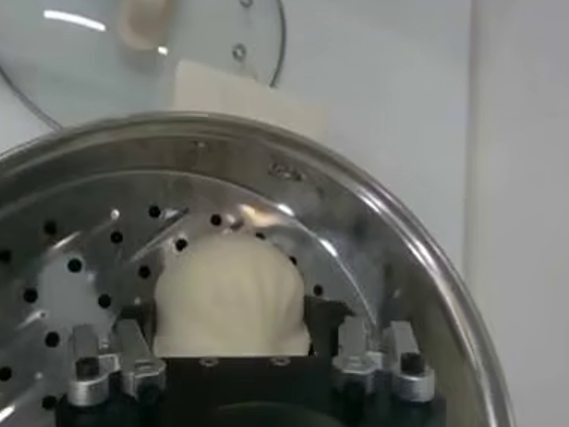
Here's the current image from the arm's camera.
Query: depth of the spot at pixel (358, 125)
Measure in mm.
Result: 502 millimetres
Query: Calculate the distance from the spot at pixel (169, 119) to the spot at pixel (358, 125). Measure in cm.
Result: 34 centimetres
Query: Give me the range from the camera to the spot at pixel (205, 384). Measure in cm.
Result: 15 centimetres
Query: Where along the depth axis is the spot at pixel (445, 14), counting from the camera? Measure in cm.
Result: 58 centimetres
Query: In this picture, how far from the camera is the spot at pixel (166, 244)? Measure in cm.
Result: 25 centimetres
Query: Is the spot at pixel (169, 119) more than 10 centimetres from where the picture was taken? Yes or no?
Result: yes
